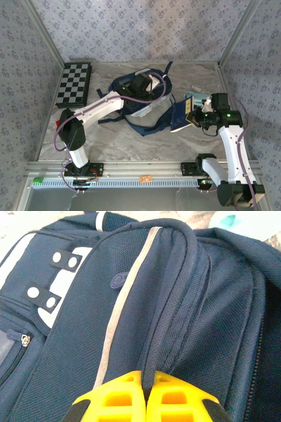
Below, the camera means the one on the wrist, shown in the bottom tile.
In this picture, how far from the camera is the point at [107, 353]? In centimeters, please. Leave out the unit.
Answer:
11.9
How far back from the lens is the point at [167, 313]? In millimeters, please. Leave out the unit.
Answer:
78
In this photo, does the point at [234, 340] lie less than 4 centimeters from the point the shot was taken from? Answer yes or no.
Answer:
No.
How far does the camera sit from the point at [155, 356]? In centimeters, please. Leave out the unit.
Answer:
7.4
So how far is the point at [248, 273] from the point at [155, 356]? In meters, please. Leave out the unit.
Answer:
0.080
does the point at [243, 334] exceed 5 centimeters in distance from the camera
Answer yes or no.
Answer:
Yes.
